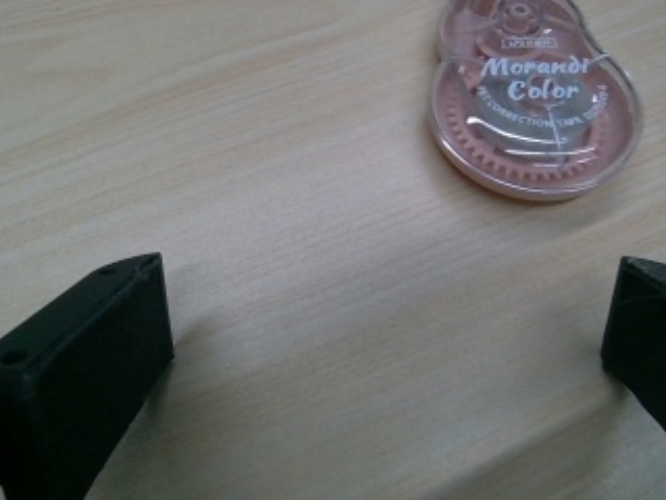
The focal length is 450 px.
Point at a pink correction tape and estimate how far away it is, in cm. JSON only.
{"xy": [538, 113], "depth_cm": 10.7}
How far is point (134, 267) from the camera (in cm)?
7.9
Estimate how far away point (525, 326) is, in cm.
10.1
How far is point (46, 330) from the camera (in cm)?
6.1
